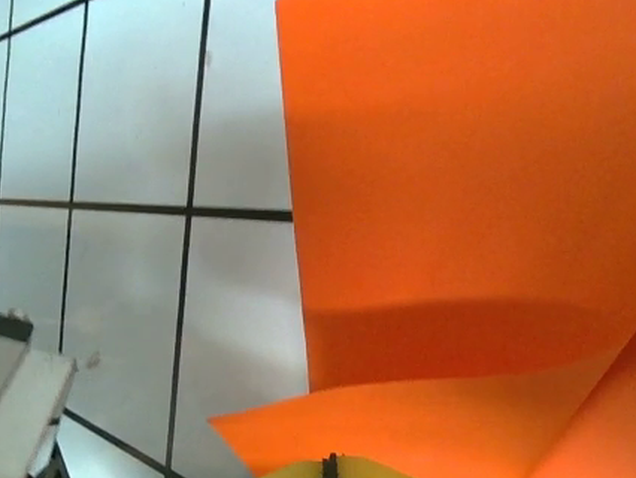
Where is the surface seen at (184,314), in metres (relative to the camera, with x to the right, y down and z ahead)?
(-0.050, 0.028, 0.220)

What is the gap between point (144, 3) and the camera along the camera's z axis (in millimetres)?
254

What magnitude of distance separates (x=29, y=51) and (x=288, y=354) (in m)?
0.259

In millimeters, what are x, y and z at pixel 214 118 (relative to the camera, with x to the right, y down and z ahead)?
(-37, -43, 214)

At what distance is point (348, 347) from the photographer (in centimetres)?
16.5

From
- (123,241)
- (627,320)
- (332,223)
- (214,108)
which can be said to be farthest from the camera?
(123,241)

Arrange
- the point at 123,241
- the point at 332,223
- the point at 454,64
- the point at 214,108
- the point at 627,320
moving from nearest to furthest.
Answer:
the point at 627,320 < the point at 454,64 < the point at 332,223 < the point at 214,108 < the point at 123,241

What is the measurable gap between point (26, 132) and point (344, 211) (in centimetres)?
24.2

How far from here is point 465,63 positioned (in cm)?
14.7

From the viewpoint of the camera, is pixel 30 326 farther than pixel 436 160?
No

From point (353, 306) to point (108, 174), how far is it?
0.152 metres

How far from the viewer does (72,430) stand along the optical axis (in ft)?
0.902

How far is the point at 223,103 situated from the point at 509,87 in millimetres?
108

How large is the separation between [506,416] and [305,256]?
76 millimetres

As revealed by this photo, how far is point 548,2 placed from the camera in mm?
134

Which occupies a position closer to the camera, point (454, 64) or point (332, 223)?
point (454, 64)

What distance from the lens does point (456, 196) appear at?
146 mm

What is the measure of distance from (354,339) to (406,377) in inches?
0.76

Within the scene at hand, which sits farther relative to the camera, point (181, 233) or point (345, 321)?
point (181, 233)

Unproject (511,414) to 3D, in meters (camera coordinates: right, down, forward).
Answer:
(0.044, 0.040, 0.131)

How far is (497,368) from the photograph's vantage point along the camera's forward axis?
0.135 meters

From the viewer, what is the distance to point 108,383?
0.836 feet

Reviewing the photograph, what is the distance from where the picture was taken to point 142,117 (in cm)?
24.8
